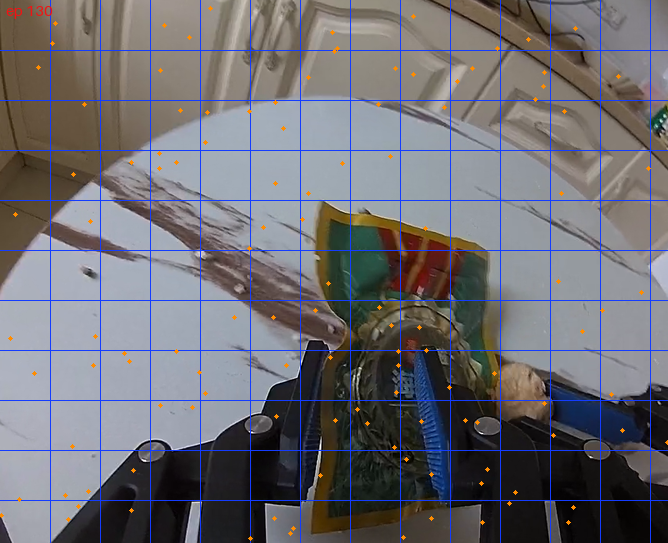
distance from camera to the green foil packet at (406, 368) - 12 centimeters
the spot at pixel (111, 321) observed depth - 12 centimeters
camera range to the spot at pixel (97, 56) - 60 centimeters
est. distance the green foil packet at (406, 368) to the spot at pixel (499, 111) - 68 centimeters
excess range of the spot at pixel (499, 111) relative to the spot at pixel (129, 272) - 50 centimeters
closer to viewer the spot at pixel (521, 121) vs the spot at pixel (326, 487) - the spot at pixel (326, 487)
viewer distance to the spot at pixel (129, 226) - 14 centimeters
